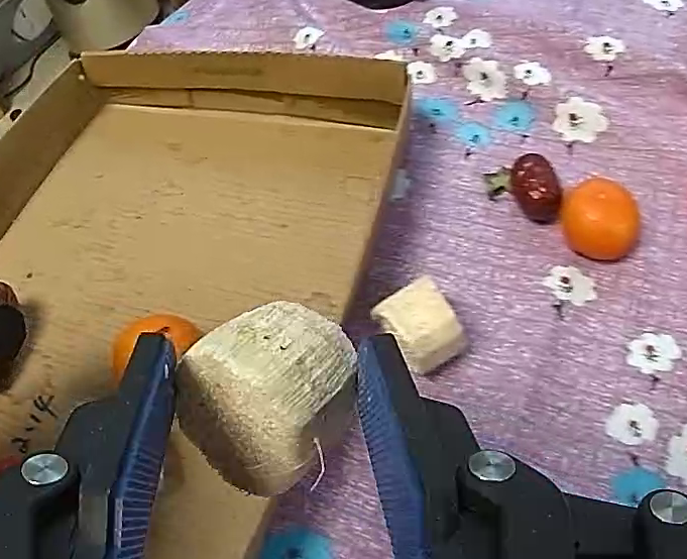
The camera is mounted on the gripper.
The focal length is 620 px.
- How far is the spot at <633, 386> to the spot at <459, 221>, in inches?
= 4.1
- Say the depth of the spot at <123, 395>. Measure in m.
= 0.099
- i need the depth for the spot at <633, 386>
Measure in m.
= 0.208
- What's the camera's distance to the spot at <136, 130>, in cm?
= 33.5
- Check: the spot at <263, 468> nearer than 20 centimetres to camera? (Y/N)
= Y
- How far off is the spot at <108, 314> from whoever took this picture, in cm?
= 25.9
